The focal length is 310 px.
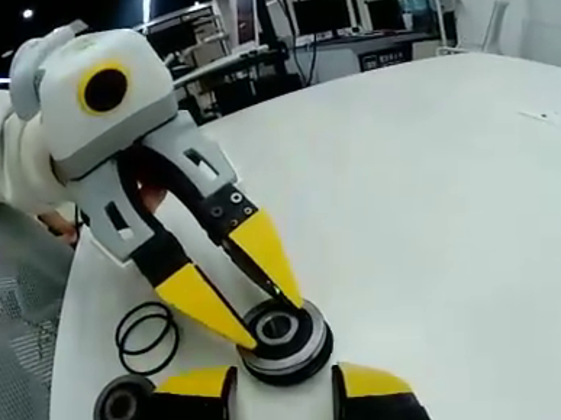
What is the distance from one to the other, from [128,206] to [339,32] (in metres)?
2.94

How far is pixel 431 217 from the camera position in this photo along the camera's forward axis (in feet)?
0.63

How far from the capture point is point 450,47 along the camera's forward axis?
1.96 metres

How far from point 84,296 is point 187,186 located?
15.7 centimetres

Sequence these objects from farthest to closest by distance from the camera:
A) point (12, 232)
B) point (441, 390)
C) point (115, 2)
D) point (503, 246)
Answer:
point (115, 2)
point (12, 232)
point (503, 246)
point (441, 390)

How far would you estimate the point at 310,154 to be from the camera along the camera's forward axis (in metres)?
0.33

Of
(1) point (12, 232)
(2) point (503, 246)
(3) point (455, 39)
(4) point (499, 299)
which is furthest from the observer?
(3) point (455, 39)

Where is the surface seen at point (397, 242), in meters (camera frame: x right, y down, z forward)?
(0.073, 0.020, 0.182)

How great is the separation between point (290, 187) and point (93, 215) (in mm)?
176

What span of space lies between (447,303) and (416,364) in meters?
0.04

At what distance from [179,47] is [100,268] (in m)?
3.85

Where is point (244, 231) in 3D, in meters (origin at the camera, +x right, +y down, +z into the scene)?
(-0.017, 0.010, 0.140)

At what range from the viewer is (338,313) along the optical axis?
14.9cm

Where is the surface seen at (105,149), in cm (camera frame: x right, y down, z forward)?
(-9.5, -3.4, 14.6)

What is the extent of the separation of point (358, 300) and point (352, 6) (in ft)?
14.99

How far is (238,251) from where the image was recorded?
0.14 meters

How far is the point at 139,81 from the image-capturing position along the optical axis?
137 millimetres

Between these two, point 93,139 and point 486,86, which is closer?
point 93,139

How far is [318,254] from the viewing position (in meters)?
0.19

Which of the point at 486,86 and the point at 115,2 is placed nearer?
the point at 486,86

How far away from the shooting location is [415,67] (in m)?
0.66

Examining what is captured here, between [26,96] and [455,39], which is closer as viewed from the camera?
[26,96]

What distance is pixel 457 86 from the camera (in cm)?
45.7
